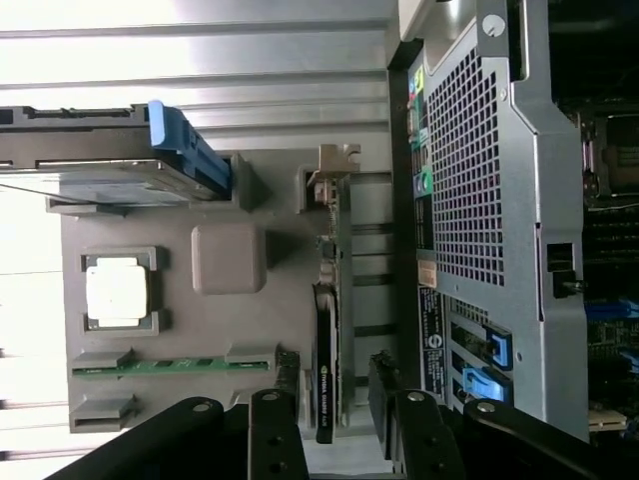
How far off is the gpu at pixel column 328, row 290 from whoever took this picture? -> 23 centimeters
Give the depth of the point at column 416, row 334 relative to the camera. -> 30 centimeters
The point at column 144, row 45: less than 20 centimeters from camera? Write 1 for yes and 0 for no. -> 0
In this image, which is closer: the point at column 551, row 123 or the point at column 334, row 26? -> the point at column 551, row 123
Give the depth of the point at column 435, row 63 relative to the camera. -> 24 centimeters
